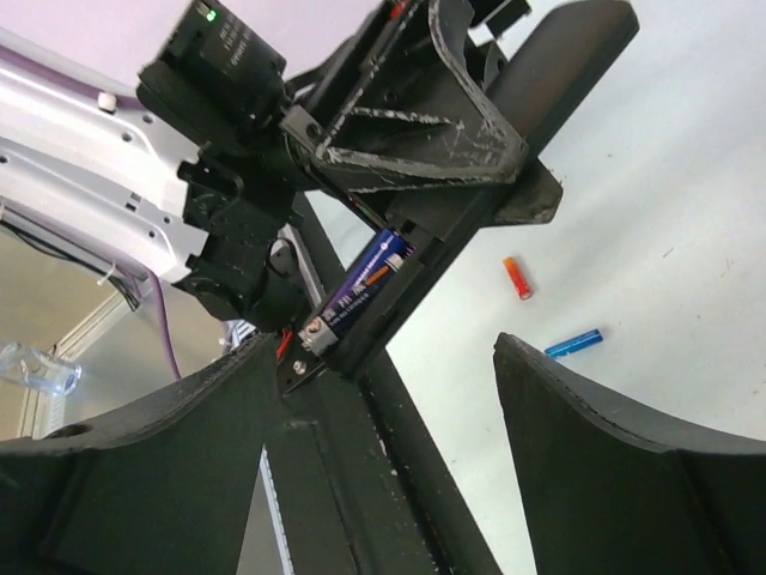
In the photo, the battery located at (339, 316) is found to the left of the gripper.
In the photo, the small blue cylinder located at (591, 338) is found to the right of the gripper.
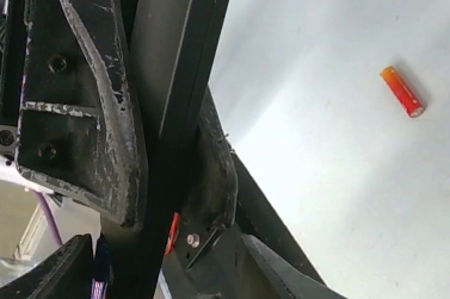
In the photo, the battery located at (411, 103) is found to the right of the gripper.
